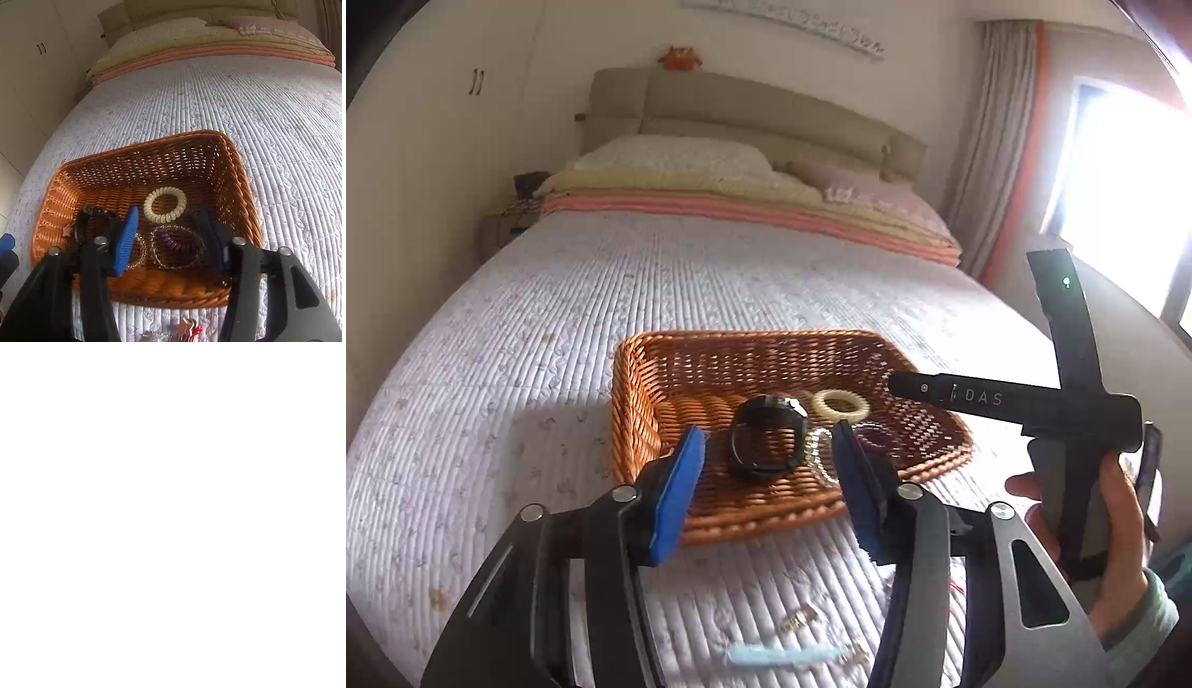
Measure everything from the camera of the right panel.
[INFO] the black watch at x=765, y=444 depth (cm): 23.6
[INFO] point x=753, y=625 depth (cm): 14.9
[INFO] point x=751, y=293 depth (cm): 53.7
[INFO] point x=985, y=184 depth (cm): 152.2
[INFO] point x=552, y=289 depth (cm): 41.2
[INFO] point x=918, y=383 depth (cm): 19.5
